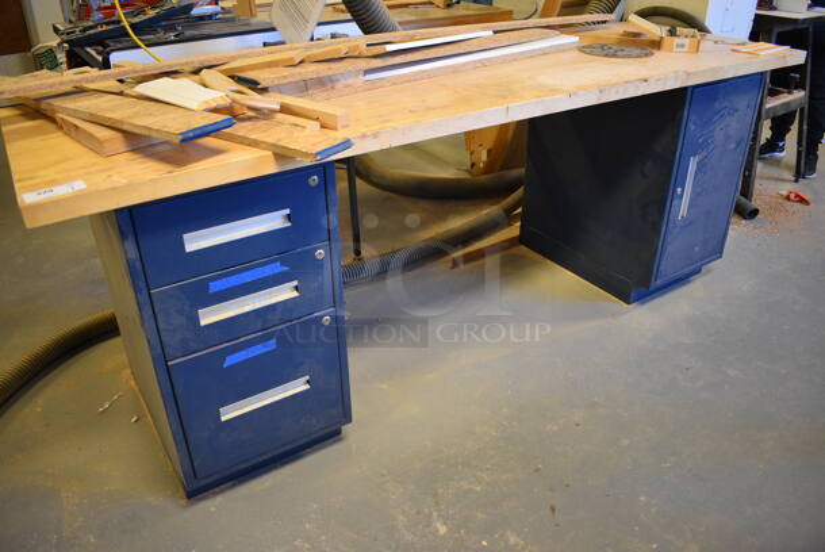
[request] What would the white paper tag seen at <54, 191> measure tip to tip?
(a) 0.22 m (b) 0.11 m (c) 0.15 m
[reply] b
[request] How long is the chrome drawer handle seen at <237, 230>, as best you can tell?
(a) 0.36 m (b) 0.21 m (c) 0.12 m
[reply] b
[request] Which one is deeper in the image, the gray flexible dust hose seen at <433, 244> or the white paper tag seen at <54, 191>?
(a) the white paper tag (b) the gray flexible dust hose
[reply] b
